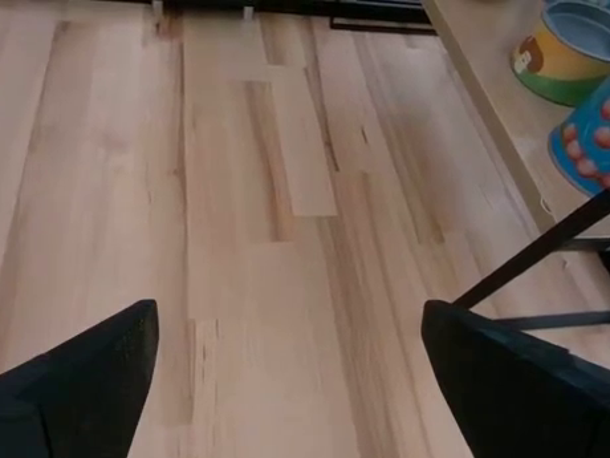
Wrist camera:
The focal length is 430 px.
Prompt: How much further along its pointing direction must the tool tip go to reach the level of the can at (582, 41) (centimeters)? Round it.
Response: Looks like 19 centimeters.

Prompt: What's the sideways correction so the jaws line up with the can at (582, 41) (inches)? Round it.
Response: From here, 7 inches to the right.

